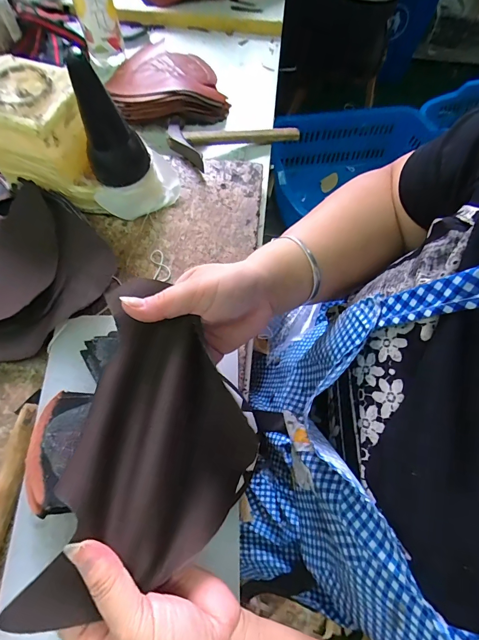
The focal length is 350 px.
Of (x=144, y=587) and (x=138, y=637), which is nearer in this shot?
(x=138, y=637)

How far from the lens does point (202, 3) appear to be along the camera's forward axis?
0.675 meters

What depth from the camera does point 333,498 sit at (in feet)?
0.753

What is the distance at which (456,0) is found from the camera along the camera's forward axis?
51.11 inches

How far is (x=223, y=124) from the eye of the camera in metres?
0.595

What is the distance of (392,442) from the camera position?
0.210 m

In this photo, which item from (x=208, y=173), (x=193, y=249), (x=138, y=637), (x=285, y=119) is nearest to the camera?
(x=138, y=637)

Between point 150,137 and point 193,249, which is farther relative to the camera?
point 150,137

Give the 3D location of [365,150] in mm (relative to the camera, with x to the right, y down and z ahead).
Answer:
(438, -587, 1211)

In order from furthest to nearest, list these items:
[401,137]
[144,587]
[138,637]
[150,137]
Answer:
[401,137] > [150,137] > [144,587] > [138,637]

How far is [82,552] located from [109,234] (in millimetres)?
365

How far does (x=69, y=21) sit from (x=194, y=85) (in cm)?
32.8

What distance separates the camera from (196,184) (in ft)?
1.613

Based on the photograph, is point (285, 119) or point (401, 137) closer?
point (285, 119)

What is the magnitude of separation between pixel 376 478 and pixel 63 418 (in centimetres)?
25.9

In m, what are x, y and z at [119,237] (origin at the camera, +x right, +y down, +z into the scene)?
(-0.157, -0.108, 0.456)

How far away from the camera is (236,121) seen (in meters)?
0.855

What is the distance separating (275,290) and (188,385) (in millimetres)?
100

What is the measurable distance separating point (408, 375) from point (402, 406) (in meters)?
0.019

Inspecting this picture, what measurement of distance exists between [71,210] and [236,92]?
0.523 meters

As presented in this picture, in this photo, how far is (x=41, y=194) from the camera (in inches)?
17.34

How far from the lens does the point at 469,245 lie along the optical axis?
0.198 metres

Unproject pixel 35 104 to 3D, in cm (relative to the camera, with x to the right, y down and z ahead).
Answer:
(-22.0, -23.3, 37.8)
